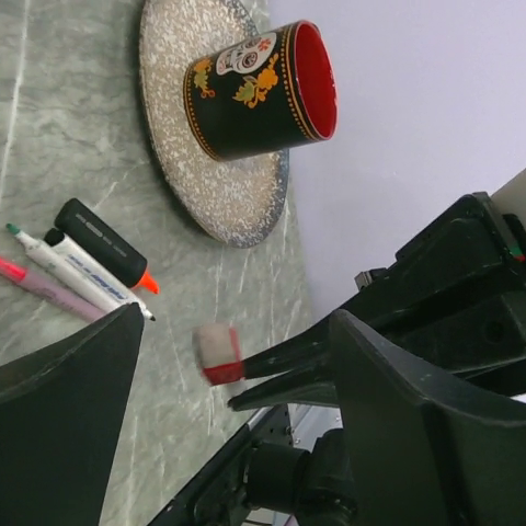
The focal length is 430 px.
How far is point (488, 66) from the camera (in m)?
0.523
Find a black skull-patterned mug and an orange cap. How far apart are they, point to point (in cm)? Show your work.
Black skull-patterned mug: pixel (259, 95), depth ≈ 35.6 cm
Orange cap: pixel (147, 282), depth ≈ 33.4 cm
Offset in the image plane ≈ 17.7 cm
Depth offset = 35.6 - 33.4 = 2.2 cm
Distance = √(offset in the image plane² + depth offset²) = √(17.7² + 2.2²) = 17.8 cm
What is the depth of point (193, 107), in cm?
38.8
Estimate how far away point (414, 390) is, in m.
0.079
